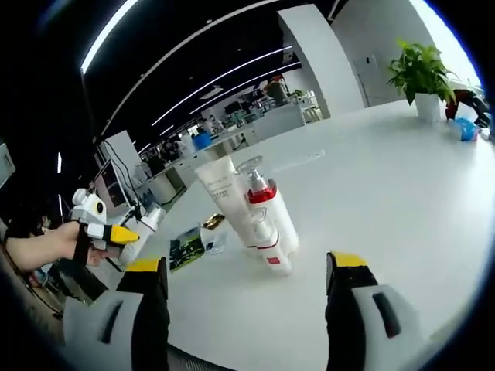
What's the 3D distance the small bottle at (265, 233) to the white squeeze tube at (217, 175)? Around 99 mm
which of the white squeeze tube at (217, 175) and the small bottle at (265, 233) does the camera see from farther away The white squeeze tube
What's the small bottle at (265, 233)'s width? Around 29 mm
